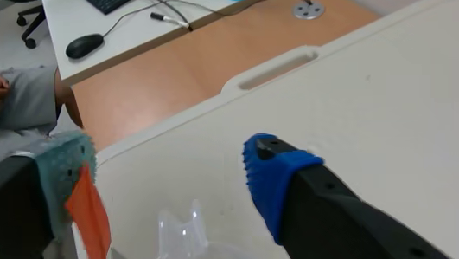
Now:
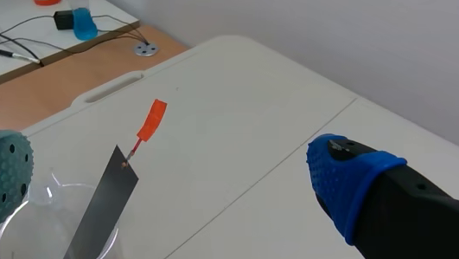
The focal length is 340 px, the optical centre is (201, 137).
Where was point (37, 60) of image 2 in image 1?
[186, 23]
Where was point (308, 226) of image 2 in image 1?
out of view
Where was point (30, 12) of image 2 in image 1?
out of view
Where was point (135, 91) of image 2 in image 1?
[306, 76]
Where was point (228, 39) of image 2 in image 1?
out of view
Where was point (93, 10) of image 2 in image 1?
out of view
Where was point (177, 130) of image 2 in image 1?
[368, 142]
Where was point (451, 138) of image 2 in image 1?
out of view
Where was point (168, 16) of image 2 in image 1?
out of view
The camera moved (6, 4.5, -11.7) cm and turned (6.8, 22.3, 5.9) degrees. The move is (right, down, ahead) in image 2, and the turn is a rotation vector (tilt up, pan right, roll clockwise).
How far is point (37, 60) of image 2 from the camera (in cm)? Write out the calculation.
Same point in image 1: (186, 23)
Lens distortion: small
Without the rotation = (186, 23) rotated by (-6.8, -22.3, -5.9) degrees = (36, 67)
Parallax in y = 67 − 60 = 7 px, too small to triangulate
Depth ≈ 92.4 cm
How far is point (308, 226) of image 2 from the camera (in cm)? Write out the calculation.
Same point in image 1: out of view, so can't triangulate
Depth ≈ 37.1 cm
